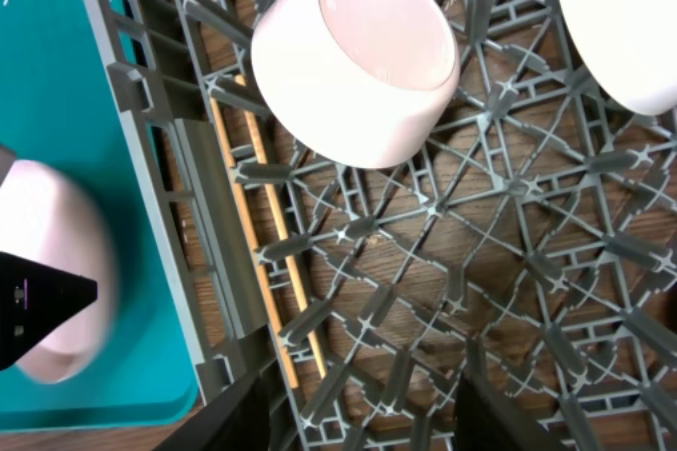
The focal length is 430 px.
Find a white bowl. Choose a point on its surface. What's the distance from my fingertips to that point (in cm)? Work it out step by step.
Where the fingertips would meet: pixel (360, 397), depth ≈ 9.5 cm
White bowl: pixel (357, 58), depth ≈ 20.5 cm
Forward = object depth - fingertip depth = 20.5 - 9.5 = 11.0 cm
Right of the fingertips ≈ -0.2 cm
Down from the fingertips ≈ -12.1 cm
Total distance = √(forward² + right² + down²) = √(11.0² + (-0.2)² + (-12.1)²) = 16.4 cm
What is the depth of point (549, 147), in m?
0.293
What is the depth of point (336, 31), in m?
0.203
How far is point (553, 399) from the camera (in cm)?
31.7
